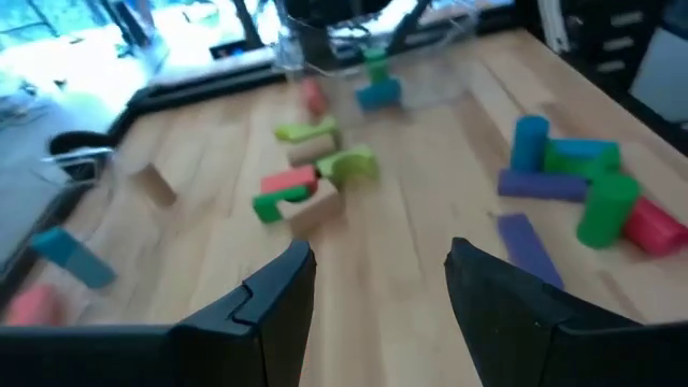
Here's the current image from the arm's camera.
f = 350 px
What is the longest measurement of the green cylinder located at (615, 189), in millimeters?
Approximately 63 millimeters

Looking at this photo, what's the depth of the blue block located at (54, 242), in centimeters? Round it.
Approximately 32 centimeters

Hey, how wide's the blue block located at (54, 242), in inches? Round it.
Approximately 1 inch

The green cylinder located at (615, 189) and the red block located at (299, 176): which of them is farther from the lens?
The red block

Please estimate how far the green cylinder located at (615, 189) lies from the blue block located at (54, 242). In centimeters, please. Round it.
Approximately 48 centimeters

